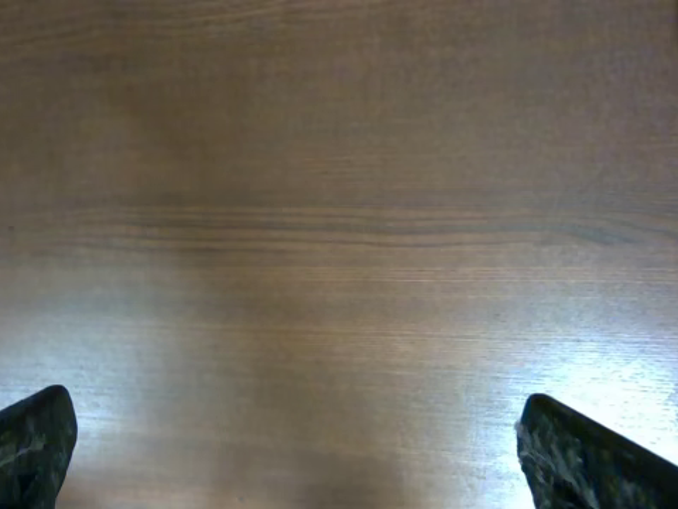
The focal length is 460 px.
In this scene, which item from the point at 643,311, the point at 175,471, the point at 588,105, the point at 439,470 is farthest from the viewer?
the point at 175,471

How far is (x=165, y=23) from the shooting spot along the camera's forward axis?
345 millimetres

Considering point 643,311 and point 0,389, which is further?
point 0,389

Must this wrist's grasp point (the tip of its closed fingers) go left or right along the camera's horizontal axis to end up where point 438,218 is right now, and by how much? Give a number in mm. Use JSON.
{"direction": "right", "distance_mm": 82}

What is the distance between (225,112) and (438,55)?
0.537ft

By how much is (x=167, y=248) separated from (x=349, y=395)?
197mm

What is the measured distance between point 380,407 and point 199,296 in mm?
178

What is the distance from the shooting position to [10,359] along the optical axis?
417mm

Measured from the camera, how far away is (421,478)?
39.4cm

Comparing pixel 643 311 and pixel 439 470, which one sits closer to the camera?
pixel 643 311

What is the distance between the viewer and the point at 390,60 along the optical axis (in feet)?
1.097

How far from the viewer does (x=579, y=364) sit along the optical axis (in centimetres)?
36.2

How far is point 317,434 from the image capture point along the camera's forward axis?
397 mm

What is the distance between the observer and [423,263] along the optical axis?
0.359 meters

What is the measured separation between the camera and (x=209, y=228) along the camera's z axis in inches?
14.63

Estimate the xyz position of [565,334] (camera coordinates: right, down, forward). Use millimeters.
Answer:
(169, 60, 358)

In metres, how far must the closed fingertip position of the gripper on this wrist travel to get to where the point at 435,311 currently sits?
0.283

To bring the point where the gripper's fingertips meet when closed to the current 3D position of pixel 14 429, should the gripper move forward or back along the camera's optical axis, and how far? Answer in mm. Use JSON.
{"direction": "back", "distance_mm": 24}

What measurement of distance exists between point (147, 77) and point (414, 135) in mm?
215

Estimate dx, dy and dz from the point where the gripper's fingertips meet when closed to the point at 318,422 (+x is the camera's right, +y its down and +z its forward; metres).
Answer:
(-0.010, 0.109, 0.299)

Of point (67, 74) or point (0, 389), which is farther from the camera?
point (0, 389)

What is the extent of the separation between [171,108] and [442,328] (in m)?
0.277

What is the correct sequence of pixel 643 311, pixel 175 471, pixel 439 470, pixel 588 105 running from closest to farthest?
pixel 588 105 < pixel 643 311 < pixel 439 470 < pixel 175 471

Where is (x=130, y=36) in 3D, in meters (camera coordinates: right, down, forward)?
(-0.166, -0.174, 0.349)

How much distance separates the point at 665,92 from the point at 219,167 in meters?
0.318

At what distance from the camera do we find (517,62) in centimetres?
32.7

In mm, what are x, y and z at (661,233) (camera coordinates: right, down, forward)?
(225, -14, 338)
